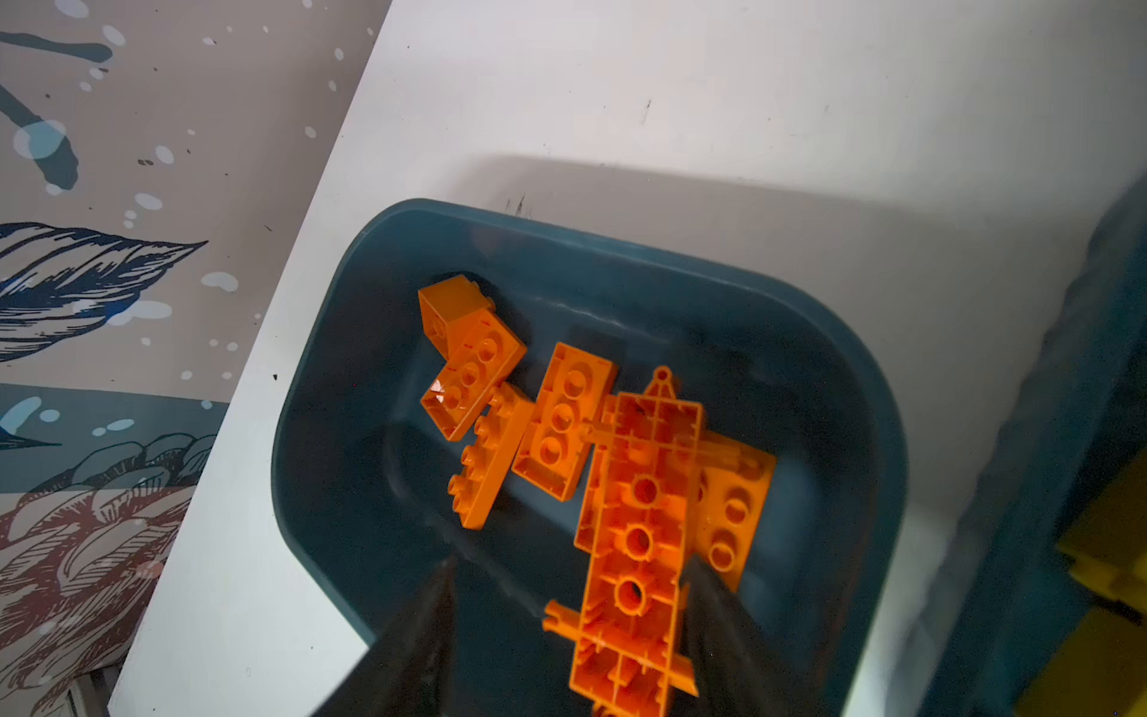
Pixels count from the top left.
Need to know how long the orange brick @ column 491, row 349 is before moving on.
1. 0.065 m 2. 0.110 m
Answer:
1
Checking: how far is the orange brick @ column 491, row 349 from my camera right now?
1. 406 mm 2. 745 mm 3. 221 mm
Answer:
3
